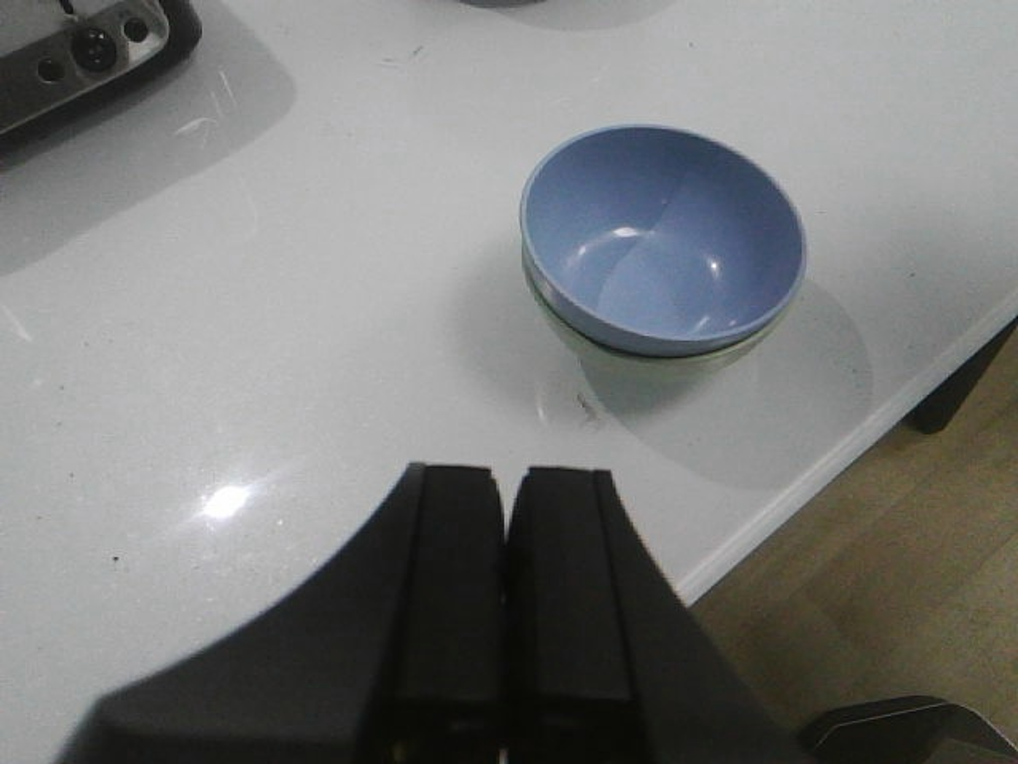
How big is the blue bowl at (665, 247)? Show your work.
Real span ≈ 12.9 cm
Edge pixels: (524, 241), (804, 241)
Span in pixels = 804 - 524 = 280 px
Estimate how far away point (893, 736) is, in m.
0.882
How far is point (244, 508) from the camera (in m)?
0.379
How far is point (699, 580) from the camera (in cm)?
34.5
